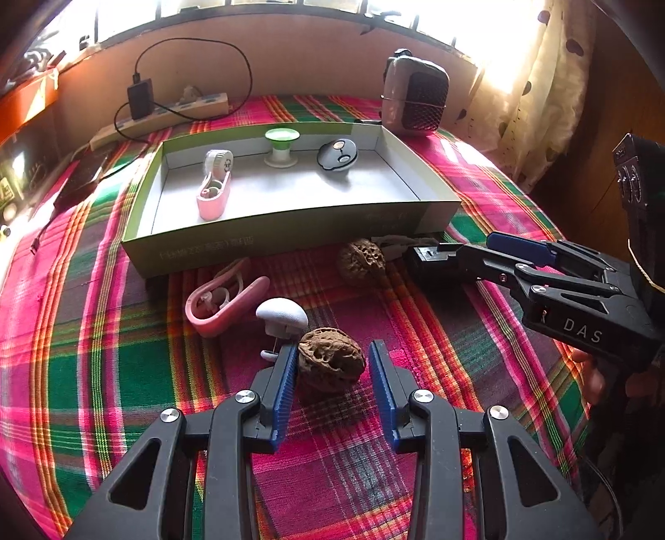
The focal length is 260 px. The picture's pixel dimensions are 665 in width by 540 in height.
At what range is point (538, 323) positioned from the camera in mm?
87

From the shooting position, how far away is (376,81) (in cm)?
45.3

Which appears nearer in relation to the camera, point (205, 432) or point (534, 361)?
point (205, 432)

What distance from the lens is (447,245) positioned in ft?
0.525

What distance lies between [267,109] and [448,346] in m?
0.427

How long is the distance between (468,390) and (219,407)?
0.131 meters

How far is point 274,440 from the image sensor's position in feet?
0.211

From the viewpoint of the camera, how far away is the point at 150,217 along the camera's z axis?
153 mm

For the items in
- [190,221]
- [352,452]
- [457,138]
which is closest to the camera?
[352,452]

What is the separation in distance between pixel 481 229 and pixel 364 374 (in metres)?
0.192

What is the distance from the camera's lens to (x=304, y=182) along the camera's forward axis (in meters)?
0.214

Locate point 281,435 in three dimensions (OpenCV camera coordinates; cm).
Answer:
(-1.7, 4.9, 7.1)

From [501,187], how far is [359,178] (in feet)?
0.810

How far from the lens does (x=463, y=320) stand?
15.5 centimetres

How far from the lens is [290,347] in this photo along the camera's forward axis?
0.109m

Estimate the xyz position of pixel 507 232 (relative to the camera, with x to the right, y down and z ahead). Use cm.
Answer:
(19.3, -5.5, 23.2)

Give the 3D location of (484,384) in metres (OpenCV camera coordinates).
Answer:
(0.093, 0.063, 0.129)

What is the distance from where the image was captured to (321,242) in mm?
165

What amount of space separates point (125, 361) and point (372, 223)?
17.7 centimetres

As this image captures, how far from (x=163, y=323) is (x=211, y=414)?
0.257 feet

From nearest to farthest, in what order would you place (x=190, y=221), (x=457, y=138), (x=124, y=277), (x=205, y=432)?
(x=205, y=432) → (x=124, y=277) → (x=190, y=221) → (x=457, y=138)

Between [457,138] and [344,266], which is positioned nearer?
[344,266]

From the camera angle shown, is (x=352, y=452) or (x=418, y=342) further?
(x=418, y=342)
